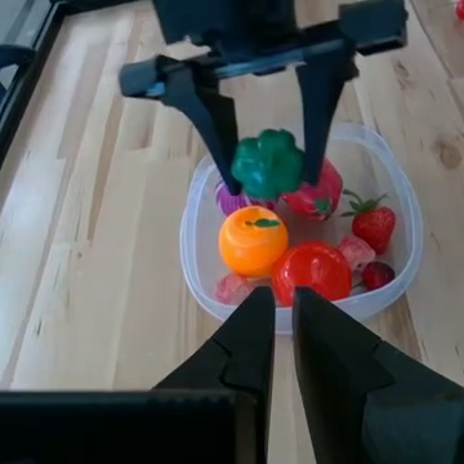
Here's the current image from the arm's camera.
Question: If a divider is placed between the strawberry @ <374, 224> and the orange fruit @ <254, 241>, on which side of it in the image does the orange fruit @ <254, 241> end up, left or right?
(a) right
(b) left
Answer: (b)

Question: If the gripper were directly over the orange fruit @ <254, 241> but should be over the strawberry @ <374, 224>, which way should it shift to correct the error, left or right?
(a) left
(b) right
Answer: (b)

